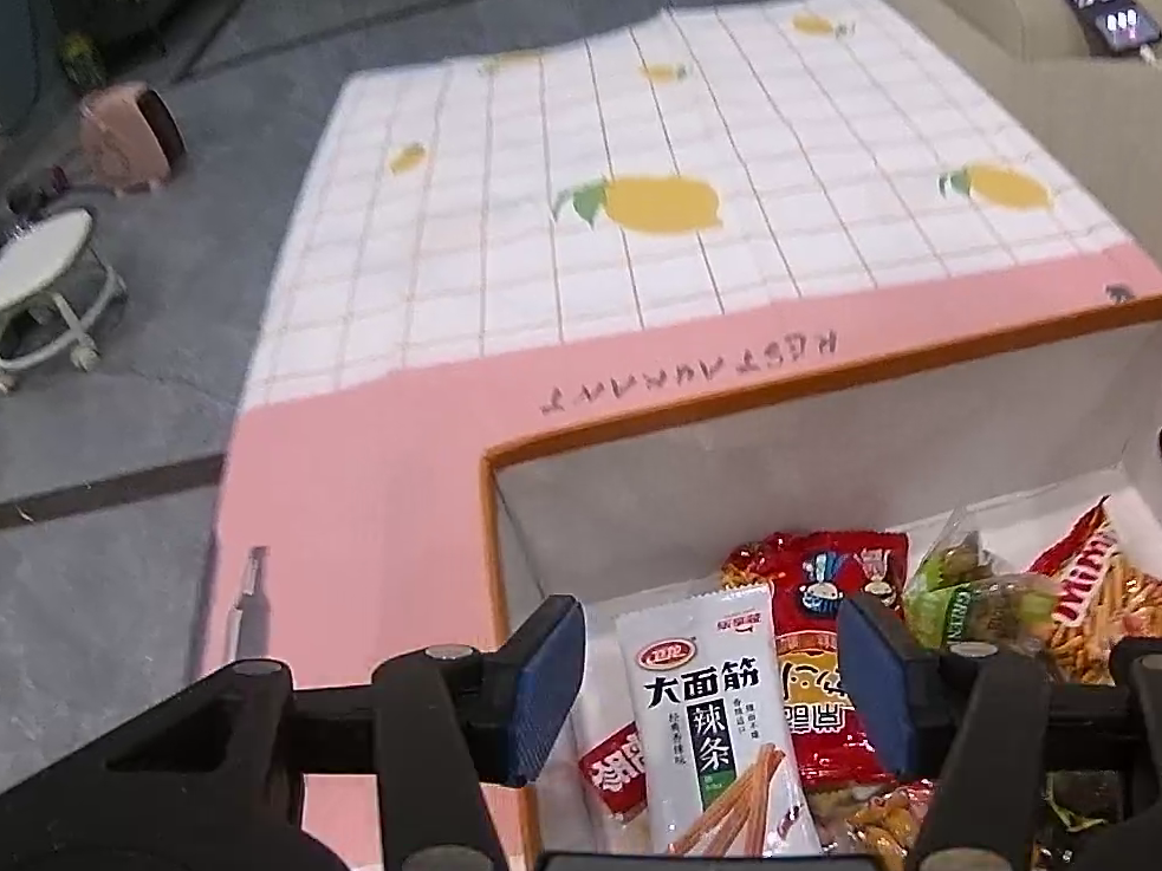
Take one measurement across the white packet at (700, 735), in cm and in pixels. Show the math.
Actual size ≈ 5.3 cm
Edges: (642, 747), (784, 719)
Apparent size = √((784 − 642)² + (747 − 719)²) = 145 px
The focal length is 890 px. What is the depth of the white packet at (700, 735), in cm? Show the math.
Distance from the camera = focal length × actual size / apparent size = 890 × 5.3 / 145 = 32.5 cm
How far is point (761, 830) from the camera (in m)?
0.278
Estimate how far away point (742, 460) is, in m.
0.337
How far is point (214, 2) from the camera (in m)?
2.616
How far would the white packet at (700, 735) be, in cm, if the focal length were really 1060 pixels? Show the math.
Distance from the camera = focal length × actual size / apparent size = 1060 × 5.3 / 145 = 38.7 cm
